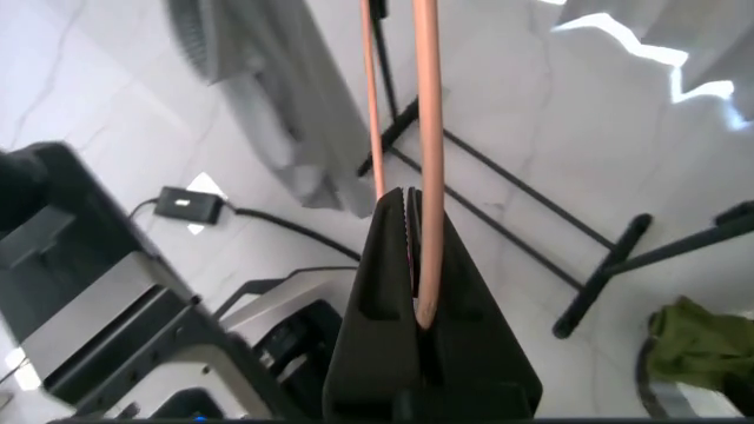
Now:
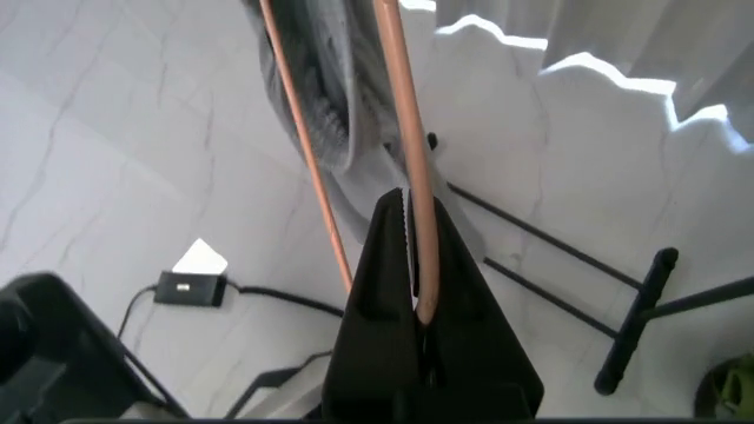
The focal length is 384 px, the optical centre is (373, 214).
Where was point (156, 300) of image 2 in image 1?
[156, 212]
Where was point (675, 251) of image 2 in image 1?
[649, 217]
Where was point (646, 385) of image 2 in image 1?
[599, 333]
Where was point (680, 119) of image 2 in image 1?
[683, 91]
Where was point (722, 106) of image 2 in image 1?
[728, 82]
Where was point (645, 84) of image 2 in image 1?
[656, 52]
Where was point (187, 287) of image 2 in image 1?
[187, 203]
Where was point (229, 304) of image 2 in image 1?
[224, 222]
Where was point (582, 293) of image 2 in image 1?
[556, 247]
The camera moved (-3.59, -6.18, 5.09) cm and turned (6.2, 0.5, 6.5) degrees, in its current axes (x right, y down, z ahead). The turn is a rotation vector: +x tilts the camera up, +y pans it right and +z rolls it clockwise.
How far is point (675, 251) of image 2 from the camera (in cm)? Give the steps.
Same point in image 1: (649, 217)
Lens distortion: small
Without the rotation = (649, 217) rotated by (-6.2, -0.5, -6.5) degrees = (646, 227)
Disparity in x = 646 - 675 = -29 px
Pixels from centre = 646 - 373 = 273 px
Depth = (focal length · move right - pixels from centre · move ahead) / disparity = (384 · (-3.59) - 273 · 5.09) / (-29) = (-1378.56 - 1389.57) / (-29) = -2768.13 / (-29) = 95.5 cm
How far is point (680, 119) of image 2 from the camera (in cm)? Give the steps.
Same point in image 1: (683, 91)
Lens distortion: small
Without the rotation = (683, 91) rotated by (-6.2, -0.5, -6.5) degrees = (655, 104)
Disparity in x = 655 - 680 = -25 px
Pixels from centre = 655 - 373 = 282 px
Depth = (focal length · move right - pixels from centre · move ahead) / disparity = (384 · (-3.59) - 282 · 5.09) / (-25) = (-1378.56 - 1435.38) / (-25) = -2813.94 / (-25) = 112.6 cm
